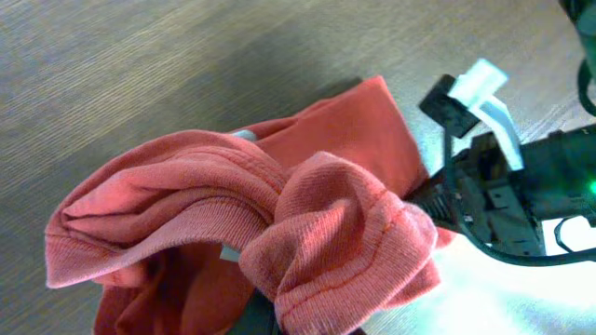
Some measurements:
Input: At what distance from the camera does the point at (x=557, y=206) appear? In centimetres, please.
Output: 19.5cm
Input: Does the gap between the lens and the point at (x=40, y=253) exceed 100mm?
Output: yes
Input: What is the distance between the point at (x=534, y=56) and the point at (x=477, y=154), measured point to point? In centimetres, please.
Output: 23.5cm
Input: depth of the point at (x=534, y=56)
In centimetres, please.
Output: 35.5cm
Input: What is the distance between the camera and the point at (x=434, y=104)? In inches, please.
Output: 8.2in
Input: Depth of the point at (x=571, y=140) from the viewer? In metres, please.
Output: 0.190m
